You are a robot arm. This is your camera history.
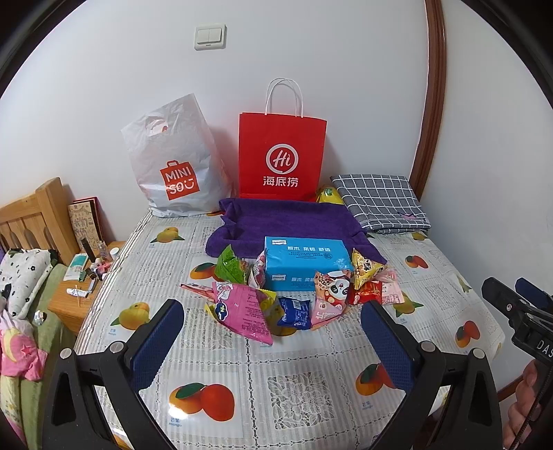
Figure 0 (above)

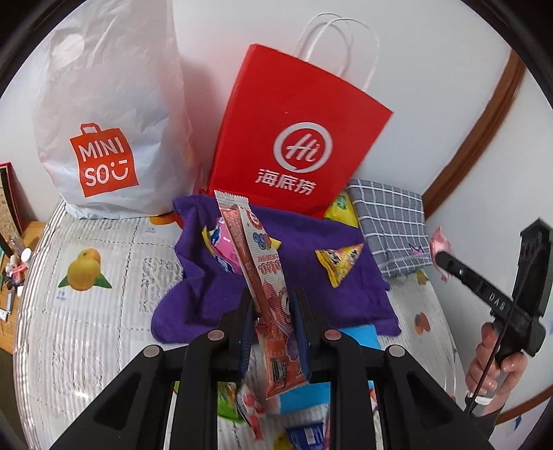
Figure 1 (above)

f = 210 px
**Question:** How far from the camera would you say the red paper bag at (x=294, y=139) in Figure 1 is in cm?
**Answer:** approximately 26.4 cm

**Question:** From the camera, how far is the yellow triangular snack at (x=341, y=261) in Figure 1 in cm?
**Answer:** approximately 34.0 cm

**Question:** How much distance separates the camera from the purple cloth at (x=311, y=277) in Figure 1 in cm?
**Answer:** approximately 33.5 cm

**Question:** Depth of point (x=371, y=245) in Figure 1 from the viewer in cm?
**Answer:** approximately 39.9 cm

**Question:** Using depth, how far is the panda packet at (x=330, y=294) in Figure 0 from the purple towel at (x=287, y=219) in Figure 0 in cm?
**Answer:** approximately 29.7 cm

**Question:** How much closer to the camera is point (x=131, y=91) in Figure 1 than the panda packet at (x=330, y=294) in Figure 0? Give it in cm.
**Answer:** 17.5 cm

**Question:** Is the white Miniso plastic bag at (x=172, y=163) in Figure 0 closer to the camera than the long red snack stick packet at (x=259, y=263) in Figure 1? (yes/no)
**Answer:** no

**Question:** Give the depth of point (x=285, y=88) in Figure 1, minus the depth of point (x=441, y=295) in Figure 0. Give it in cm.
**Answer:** -15.4 cm

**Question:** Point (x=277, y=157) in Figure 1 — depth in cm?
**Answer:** approximately 28.6 cm

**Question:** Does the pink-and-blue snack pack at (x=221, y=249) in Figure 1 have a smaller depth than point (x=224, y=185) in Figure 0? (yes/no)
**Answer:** yes

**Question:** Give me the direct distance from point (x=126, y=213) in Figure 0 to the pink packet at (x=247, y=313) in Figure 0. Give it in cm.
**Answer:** approximately 68.3 cm

